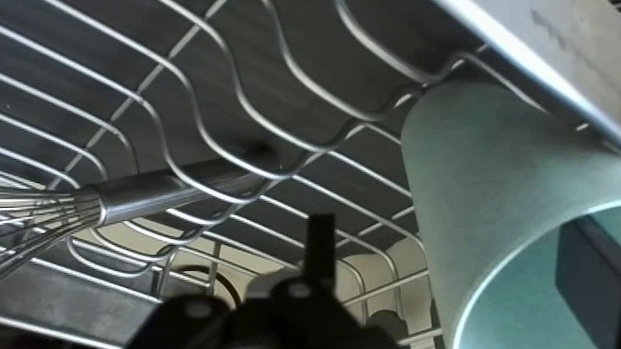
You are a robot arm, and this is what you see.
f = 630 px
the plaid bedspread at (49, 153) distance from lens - not found
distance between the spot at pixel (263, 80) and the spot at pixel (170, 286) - 20.5 cm
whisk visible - true
